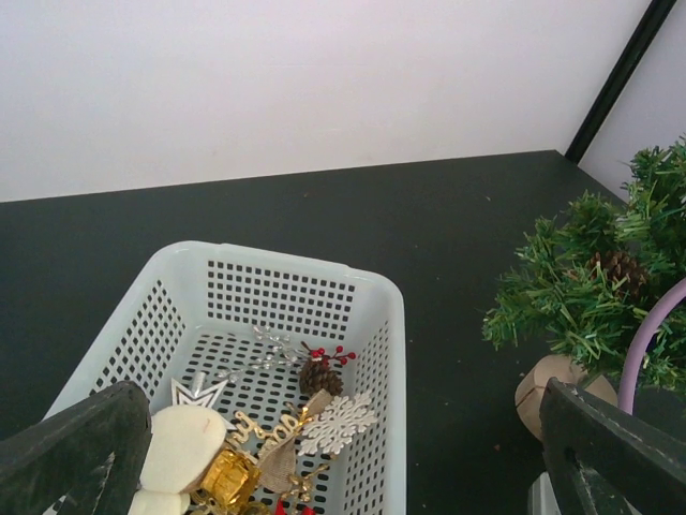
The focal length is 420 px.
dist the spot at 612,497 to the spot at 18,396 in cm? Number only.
51.4
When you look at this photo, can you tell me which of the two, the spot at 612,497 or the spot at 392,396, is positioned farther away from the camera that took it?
spot at 392,396
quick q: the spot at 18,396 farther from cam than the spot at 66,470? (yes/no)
yes
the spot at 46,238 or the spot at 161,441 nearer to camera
spot at 161,441
